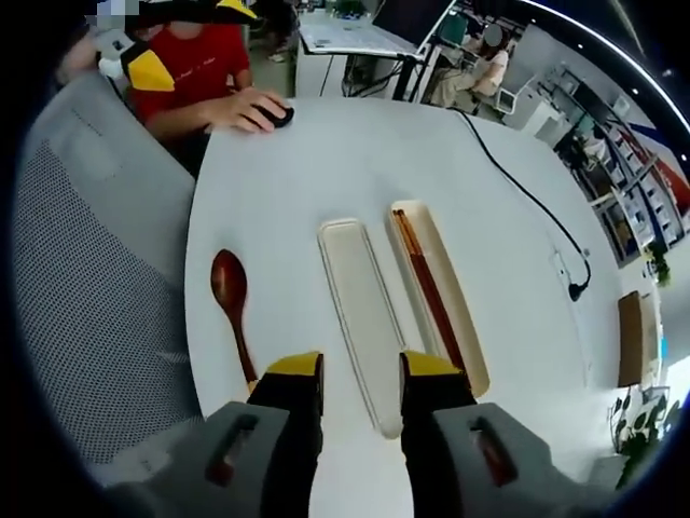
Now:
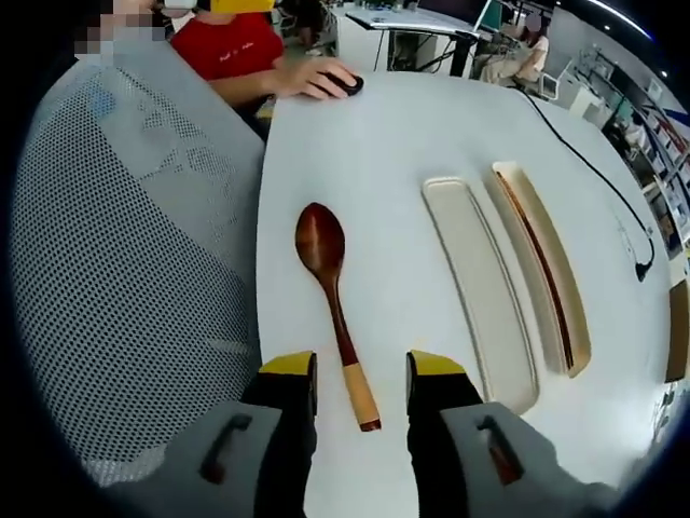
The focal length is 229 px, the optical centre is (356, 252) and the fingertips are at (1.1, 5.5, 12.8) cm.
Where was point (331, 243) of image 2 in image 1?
[235, 284]
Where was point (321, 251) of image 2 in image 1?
[228, 291]
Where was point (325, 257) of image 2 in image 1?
[230, 295]
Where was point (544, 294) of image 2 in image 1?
[428, 328]
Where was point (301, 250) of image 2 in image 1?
[214, 288]
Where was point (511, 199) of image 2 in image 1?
[408, 237]
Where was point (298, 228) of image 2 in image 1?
[212, 270]
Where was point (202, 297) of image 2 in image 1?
[137, 307]
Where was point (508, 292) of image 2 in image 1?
[392, 327]
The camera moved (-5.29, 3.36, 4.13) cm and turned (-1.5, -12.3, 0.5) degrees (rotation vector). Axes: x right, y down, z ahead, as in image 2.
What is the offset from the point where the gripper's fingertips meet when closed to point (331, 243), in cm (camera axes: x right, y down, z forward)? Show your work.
Match in image 1: (235, 284)
Lens distortion: too large to triangulate
Estimated depth ≈ 18.1 cm
Right of the camera = (x - centre x) · depth / focal length = (331 - 356) · 18.1 / 229 = -2.0 cm
Down from the camera = (y - centre y) · depth / focal length = (243 - 252) · 18.1 / 229 = -0.7 cm
From the fingertips = (right, down, depth) - fingertips = (-2.0, -0.7, 18.1) - (1.1, 5.5, 12.8) = (-3.1, -6.2, 5.3) cm
Between the fingers? no
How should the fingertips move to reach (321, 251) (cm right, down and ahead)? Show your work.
Match in image 1: (228, 291)
Lens distortion: too large to triangulate
Estimated depth ≈ 17.7 cm
Right of the camera = (x - centre x) · depth / focal length = (321 - 356) · 17.7 / 229 = -2.7 cm
Down from the camera = (y - centre y) · depth / focal length = (251 - 252) · 17.7 / 229 = -0.1 cm
From the fingertips = (right, down, depth) - fingertips = (-2.7, -0.1, 17.7) - (1.1, 5.5, 12.8) = (-3.8, -5.6, 4.9) cm
Between the fingers? no
